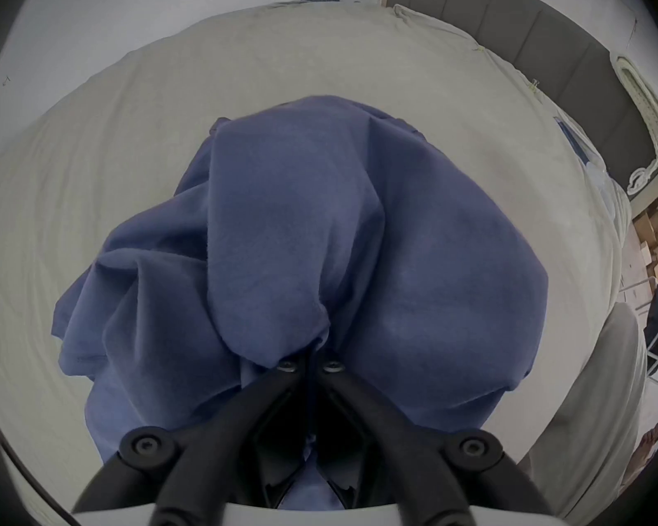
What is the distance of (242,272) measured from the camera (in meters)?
0.092

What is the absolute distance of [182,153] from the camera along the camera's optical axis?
6.64 inches

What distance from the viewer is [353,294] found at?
11.8 cm

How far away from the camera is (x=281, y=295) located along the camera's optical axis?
94mm

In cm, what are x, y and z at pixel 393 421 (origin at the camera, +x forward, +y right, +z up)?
(5.9, 2.0, -4.8)

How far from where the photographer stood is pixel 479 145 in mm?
220

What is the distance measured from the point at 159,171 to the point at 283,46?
0.302m

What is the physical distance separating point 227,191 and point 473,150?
0.864ft

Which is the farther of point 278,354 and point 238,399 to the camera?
point 278,354

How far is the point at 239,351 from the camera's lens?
0.096m

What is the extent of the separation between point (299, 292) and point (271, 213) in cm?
3.4

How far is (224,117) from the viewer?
18.6 cm

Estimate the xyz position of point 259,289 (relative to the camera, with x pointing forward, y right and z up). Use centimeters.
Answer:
(9.3, -2.9, -1.1)

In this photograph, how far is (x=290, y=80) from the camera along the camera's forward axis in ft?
0.725

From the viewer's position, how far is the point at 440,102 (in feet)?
0.791

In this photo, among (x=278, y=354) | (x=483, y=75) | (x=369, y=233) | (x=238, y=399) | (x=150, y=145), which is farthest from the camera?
(x=483, y=75)

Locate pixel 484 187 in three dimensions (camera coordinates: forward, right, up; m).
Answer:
(0.196, 0.159, 0.073)

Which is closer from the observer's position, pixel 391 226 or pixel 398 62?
pixel 391 226

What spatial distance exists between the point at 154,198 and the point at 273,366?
0.542 ft

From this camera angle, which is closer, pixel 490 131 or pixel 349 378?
pixel 349 378

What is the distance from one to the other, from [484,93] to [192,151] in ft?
1.518

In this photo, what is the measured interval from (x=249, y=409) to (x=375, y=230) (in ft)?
0.330

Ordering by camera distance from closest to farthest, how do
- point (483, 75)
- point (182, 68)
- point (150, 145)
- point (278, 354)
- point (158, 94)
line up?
1. point (278, 354)
2. point (150, 145)
3. point (158, 94)
4. point (182, 68)
5. point (483, 75)
